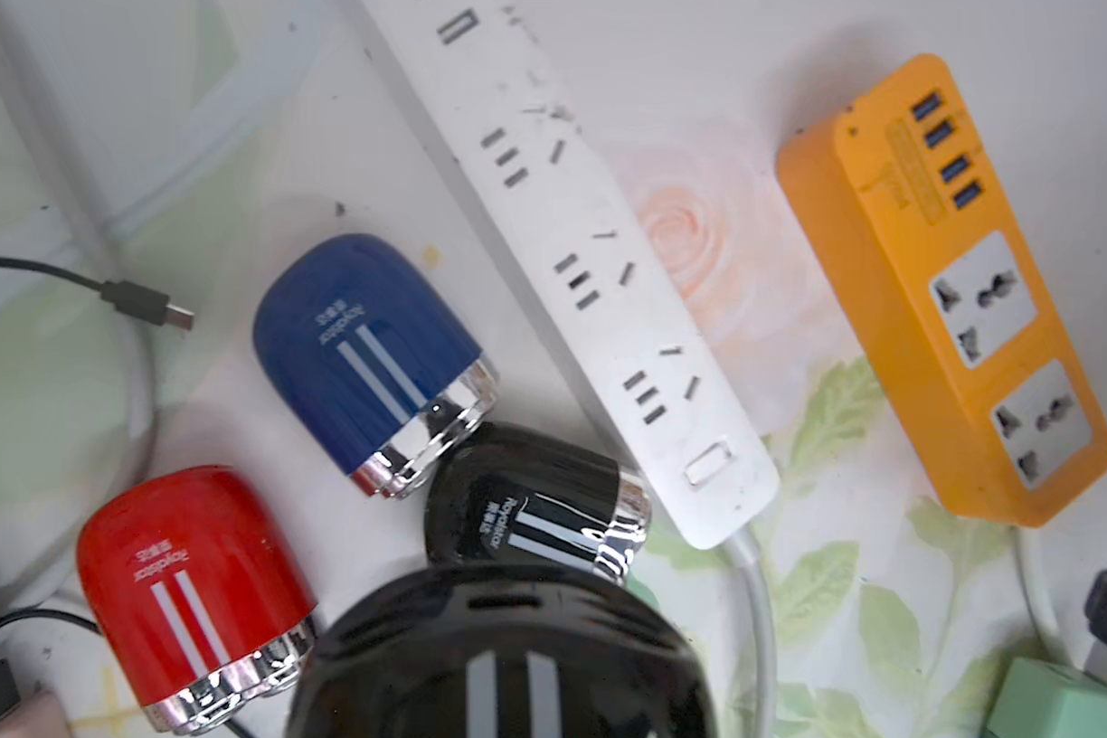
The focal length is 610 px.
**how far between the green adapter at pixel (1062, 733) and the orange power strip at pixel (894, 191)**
approx. 20.8 centimetres

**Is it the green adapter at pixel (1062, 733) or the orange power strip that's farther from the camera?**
the green adapter

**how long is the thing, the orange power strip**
approx. 15.7 centimetres

